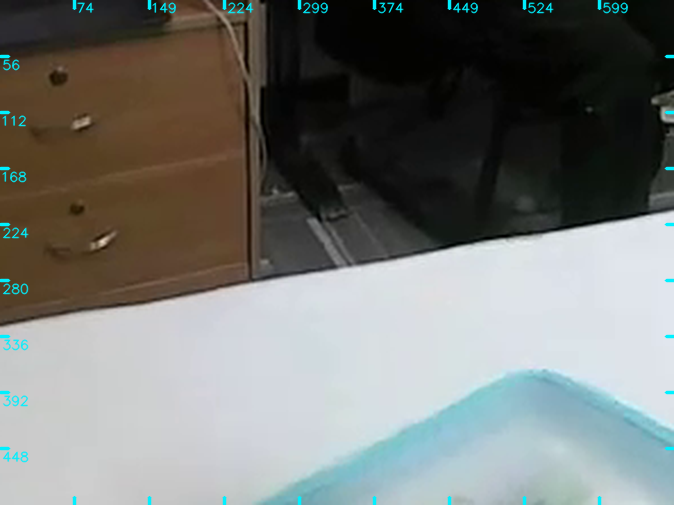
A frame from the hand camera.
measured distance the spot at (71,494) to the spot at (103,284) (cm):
112
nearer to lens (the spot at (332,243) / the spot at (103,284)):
spot at (103,284)
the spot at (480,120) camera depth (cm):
264
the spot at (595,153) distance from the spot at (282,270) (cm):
64
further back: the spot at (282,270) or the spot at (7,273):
spot at (282,270)
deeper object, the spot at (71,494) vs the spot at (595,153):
spot at (595,153)
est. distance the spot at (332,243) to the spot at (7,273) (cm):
89
